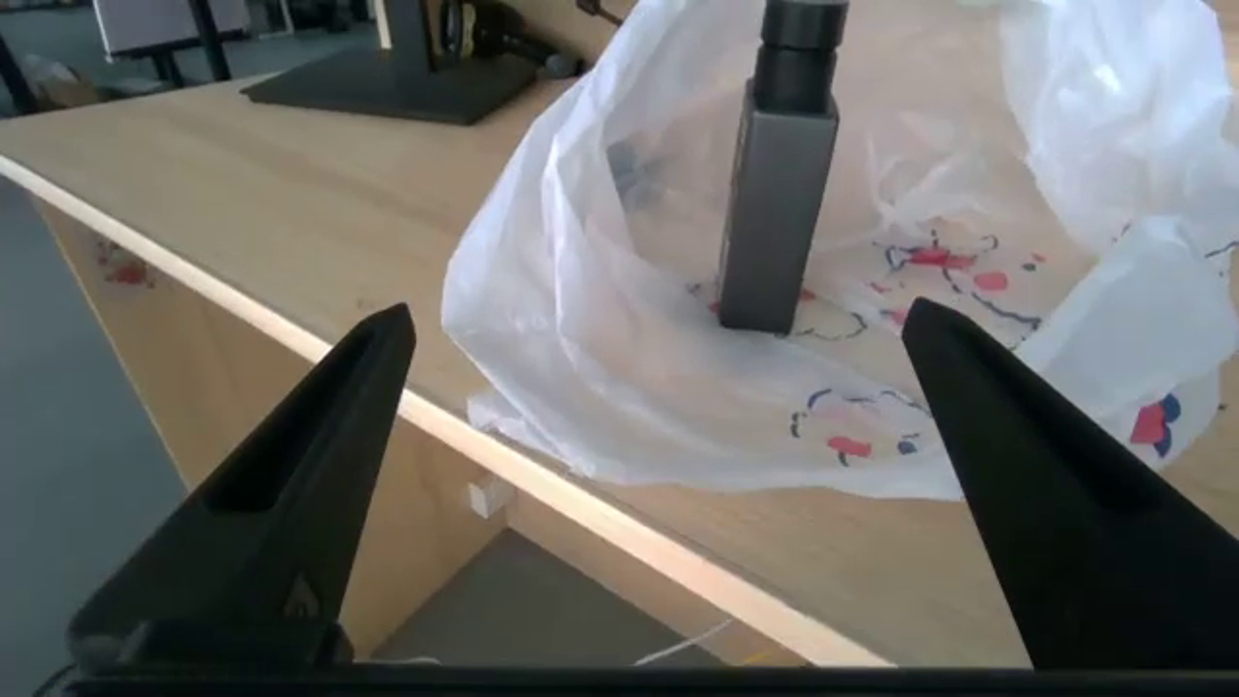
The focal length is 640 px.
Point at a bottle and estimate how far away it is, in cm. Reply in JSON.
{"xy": [788, 124], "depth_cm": 22.6}
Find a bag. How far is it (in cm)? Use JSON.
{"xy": [1030, 204], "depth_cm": 33.4}
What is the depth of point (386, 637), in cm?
111.9
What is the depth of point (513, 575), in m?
1.231
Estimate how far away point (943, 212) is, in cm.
36.1
